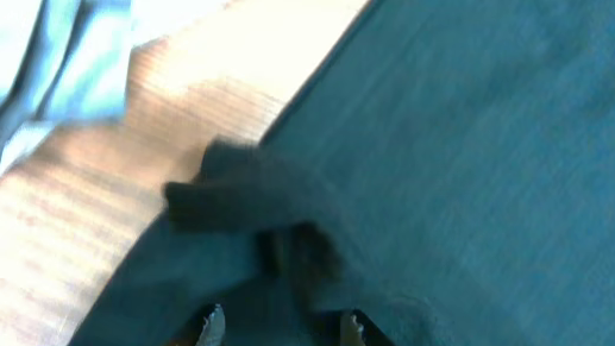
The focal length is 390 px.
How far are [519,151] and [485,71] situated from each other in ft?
0.113

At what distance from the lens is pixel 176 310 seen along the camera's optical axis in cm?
13.0

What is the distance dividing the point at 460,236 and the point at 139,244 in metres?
0.121

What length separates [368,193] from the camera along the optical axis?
0.491 ft

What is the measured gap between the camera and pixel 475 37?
0.527 ft

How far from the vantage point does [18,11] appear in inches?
3.35

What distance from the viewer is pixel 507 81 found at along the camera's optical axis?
0.528 ft

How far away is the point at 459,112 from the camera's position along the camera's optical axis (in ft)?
0.515

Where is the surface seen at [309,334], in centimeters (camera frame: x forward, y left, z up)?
(13.5, -0.1, -5.8)

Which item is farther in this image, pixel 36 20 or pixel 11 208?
pixel 11 208

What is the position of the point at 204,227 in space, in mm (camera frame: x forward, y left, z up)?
(134, 37, -19)

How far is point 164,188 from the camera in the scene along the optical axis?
13.6 cm

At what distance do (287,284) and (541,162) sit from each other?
11.3 centimetres

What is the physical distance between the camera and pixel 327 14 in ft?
0.506

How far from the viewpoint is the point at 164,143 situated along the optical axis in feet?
0.453

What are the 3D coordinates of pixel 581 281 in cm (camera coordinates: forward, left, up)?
(15.8, -10.9, -4.3)

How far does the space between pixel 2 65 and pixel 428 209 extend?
141mm

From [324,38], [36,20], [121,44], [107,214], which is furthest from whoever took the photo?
[324,38]

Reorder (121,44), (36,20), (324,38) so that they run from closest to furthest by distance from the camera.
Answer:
1. (36,20)
2. (121,44)
3. (324,38)

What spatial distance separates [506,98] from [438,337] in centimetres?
9.8

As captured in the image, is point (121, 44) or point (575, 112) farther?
point (575, 112)

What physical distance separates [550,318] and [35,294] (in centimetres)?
19.2
